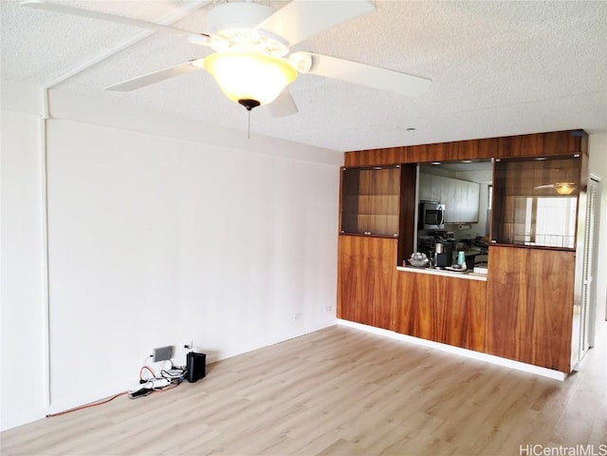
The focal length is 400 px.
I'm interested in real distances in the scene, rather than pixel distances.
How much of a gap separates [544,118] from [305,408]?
314 cm

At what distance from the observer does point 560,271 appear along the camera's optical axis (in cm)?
390

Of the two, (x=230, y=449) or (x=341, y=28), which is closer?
(x=341, y=28)

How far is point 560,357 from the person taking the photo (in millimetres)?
3904

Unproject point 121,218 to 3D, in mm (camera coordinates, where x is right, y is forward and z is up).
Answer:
(-1541, 3385, 84)

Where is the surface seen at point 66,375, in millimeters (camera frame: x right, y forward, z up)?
(-1843, 3107, -1149)

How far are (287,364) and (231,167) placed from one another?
216cm

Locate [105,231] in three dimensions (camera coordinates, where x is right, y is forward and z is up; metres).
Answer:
(-1.63, 3.28, -0.03)

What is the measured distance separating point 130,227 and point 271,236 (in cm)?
169

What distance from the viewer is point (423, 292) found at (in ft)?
16.0

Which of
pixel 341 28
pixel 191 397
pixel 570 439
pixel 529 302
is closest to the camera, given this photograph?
pixel 341 28

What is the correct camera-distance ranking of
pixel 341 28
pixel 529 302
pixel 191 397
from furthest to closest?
pixel 529 302
pixel 191 397
pixel 341 28

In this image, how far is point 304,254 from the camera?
5176 mm

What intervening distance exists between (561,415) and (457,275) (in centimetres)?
170

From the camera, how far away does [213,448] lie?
8.81 ft

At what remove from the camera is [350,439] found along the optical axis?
2.83 meters

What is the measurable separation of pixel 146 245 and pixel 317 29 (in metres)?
2.80

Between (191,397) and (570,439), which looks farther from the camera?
(191,397)

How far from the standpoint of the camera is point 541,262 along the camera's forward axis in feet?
13.1

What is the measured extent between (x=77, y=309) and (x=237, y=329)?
1696mm

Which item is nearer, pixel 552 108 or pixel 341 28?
pixel 341 28

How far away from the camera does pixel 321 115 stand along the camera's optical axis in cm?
346

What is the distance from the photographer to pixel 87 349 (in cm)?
321
